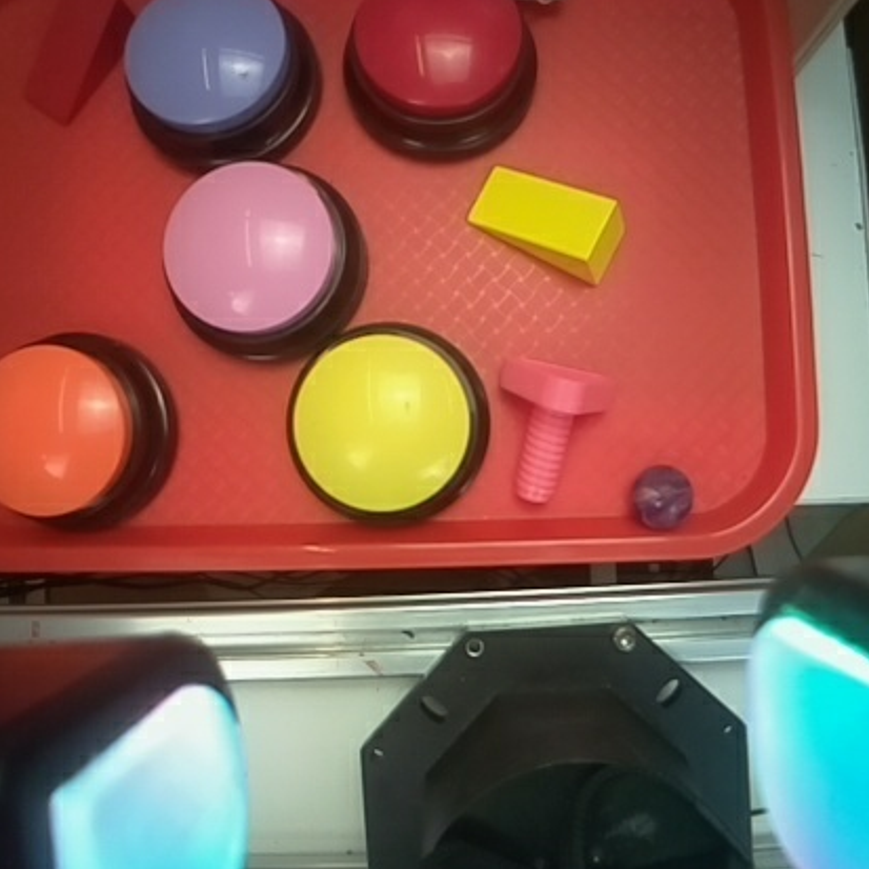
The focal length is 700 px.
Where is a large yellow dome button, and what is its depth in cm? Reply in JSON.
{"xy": [388, 423], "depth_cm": 27.6}
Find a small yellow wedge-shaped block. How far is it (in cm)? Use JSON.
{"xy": [550, 221], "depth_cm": 29.4}
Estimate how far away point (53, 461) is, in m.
0.28
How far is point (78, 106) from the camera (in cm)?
31.7
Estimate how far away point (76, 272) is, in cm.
31.6
